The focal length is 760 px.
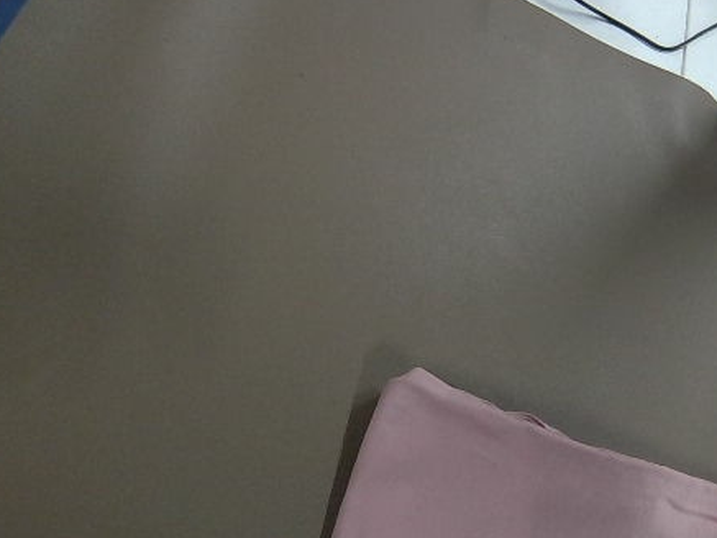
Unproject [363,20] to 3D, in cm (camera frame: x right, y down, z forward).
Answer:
(0.2, -12.6, 38.0)

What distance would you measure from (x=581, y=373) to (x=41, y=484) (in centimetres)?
23.0

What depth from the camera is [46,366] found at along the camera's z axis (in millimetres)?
280

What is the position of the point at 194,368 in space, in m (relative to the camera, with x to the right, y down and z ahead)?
(-0.062, 0.038, 0.297)

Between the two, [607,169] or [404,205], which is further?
[607,169]

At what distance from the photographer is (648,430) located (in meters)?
0.358

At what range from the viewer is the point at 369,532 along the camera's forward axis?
297mm

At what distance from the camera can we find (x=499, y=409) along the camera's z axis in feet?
1.101

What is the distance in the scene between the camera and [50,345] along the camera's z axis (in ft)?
0.927

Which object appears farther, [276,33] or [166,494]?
[276,33]

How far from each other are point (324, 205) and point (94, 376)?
118 mm

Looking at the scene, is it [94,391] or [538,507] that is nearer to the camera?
[94,391]

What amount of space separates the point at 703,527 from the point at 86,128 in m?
0.323

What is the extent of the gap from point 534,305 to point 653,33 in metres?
0.371

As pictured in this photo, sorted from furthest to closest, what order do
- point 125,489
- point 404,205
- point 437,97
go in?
point 437,97
point 404,205
point 125,489

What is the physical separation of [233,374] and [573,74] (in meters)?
0.255

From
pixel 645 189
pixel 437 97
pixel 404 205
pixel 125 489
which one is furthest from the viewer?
pixel 645 189

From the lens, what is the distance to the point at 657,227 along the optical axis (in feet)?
1.320

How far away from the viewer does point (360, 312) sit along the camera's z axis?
1.077 ft

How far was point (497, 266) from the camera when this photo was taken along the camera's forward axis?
0.360 m

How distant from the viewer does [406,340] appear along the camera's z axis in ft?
1.086

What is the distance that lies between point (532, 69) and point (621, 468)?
8.31 inches

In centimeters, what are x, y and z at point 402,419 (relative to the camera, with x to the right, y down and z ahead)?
(1.8, 6.1, 31.5)
